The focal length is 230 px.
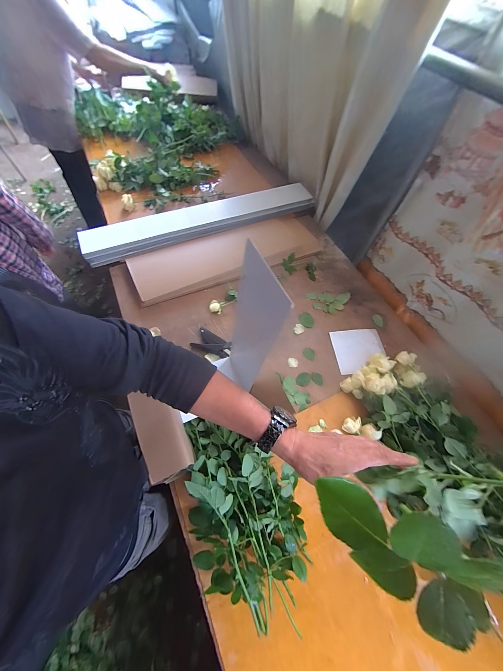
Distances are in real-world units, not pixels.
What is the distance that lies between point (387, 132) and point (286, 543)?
3.692 feet

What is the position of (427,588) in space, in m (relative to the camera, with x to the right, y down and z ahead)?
(0.089, 0.128, 0.118)

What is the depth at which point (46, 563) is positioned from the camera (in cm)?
18.0

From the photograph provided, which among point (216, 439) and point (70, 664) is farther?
point (70, 664)

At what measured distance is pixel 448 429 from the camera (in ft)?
1.825

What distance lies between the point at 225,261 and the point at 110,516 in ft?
2.512

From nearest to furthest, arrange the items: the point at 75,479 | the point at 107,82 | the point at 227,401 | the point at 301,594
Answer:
the point at 75,479, the point at 227,401, the point at 301,594, the point at 107,82

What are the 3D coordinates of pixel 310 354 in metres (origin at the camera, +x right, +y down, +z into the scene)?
(0.195, 0.061, 0.771)

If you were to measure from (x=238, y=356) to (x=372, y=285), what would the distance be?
63.9 cm

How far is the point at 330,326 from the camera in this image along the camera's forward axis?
81.7 cm

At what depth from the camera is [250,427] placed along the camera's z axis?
0.323 m

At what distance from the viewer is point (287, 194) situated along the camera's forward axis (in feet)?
3.422

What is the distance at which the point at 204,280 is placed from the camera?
0.830 m

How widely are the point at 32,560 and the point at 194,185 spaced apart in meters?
1.286

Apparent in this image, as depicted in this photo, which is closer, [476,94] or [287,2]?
[476,94]

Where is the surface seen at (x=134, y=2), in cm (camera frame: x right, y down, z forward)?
(-71.8, -204.7, 144.6)

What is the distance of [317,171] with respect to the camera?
109.3 centimetres

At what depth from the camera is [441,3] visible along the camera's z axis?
1.602 feet

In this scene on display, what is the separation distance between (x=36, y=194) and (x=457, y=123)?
2.606 metres

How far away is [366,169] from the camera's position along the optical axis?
799 millimetres

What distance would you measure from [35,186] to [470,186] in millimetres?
2685

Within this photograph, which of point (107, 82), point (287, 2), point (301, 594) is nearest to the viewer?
point (301, 594)

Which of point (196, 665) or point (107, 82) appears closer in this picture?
point (196, 665)
